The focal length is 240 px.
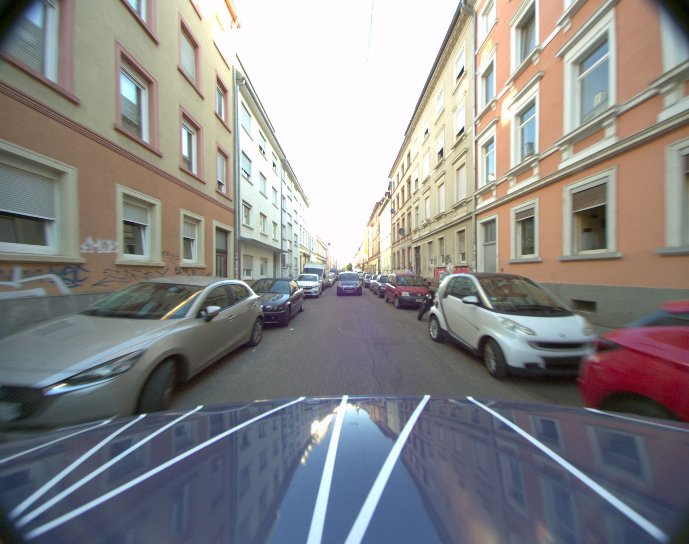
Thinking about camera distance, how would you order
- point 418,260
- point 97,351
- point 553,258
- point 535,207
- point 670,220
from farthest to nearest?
point 418,260
point 535,207
point 553,258
point 670,220
point 97,351

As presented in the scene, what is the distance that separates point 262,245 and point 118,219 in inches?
320

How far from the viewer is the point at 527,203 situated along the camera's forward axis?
8.25 metres

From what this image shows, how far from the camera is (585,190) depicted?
20.5ft

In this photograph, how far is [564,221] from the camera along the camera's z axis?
6.89 meters

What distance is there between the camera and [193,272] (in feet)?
29.4

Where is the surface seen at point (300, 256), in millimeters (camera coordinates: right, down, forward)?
(-5527, -2242, 29260)

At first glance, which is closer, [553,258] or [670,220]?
[670,220]

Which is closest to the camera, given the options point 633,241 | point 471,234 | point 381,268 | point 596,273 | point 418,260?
point 633,241

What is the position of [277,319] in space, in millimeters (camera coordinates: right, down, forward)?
(-1866, 1203, 6563)

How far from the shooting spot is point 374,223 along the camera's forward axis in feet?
176

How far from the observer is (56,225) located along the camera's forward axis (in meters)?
4.80

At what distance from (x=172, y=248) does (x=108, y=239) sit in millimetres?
2123

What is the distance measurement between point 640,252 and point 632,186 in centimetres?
143

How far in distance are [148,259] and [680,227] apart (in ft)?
40.4

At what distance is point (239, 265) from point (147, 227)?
17.9ft

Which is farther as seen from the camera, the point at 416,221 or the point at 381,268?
the point at 381,268

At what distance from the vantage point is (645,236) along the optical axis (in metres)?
5.02

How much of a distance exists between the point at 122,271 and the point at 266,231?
11.7 metres

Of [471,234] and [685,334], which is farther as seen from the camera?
[471,234]

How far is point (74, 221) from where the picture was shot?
5.03 metres

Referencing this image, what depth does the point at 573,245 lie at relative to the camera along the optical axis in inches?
261

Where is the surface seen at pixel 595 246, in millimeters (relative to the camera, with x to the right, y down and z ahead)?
(6935, -773, 6714)
